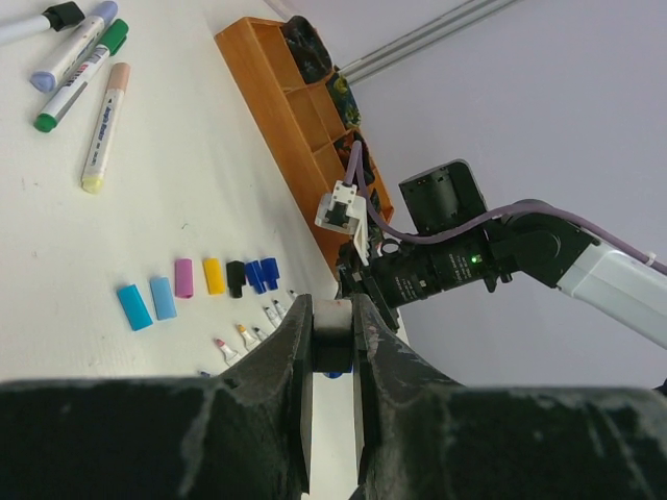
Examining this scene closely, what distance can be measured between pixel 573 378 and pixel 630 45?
1.934 feet

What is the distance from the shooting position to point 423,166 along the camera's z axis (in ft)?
2.754

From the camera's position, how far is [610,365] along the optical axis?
70.5 centimetres

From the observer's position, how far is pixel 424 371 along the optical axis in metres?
0.080

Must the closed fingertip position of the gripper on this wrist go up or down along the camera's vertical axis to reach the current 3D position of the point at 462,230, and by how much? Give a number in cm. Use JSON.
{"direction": "up", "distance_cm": 3.6}

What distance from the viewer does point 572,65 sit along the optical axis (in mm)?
725

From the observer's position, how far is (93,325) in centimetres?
25.0

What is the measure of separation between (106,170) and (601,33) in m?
0.817

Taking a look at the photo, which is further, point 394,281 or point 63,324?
point 394,281

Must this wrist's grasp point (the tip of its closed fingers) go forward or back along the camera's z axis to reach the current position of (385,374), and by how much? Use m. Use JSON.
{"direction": "back", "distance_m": 0.071}

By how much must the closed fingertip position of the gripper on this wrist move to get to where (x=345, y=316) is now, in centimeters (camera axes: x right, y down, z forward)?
(0.4, 0.1, -2.7)

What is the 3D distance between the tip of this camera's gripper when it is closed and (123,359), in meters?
0.185

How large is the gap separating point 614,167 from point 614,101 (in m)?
0.114

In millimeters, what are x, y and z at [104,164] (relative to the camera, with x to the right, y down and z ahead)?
(-163, -59, 280)

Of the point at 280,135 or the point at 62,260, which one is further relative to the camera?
the point at 280,135

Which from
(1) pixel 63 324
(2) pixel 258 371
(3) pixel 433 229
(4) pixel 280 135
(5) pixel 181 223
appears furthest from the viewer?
(4) pixel 280 135

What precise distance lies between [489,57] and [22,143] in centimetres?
78.7

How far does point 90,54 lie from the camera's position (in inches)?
11.82

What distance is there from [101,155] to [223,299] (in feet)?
0.492

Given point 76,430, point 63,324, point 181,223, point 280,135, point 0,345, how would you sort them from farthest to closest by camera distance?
point 280,135
point 181,223
point 63,324
point 0,345
point 76,430

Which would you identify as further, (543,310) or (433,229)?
(543,310)

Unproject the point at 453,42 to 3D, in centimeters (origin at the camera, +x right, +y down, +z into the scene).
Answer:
(22.9, -41.6, 81.1)

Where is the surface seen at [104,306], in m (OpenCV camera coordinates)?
(-0.152, 0.037, 0.260)

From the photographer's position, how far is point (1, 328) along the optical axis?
208mm

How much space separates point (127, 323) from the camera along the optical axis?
271mm

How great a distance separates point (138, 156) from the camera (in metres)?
0.321

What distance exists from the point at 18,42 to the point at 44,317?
0.180m
